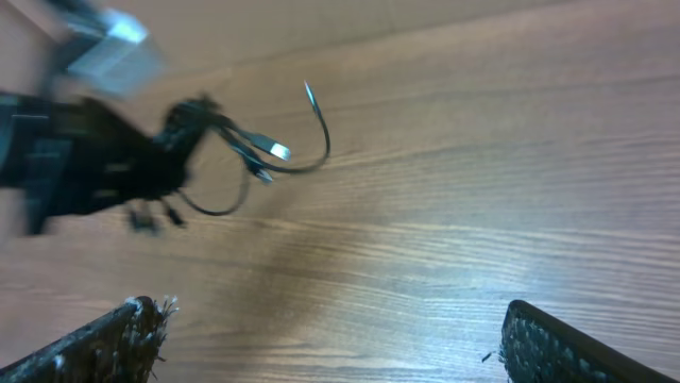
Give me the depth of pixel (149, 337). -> That's 0.085 meters.
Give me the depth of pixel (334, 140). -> That's 0.566 meters.
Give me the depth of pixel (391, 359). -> That's 0.387 meters.
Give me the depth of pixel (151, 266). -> That's 0.587 meters.
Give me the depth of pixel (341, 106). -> That's 0.596 meters.
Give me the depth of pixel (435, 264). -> That's 0.417 meters.
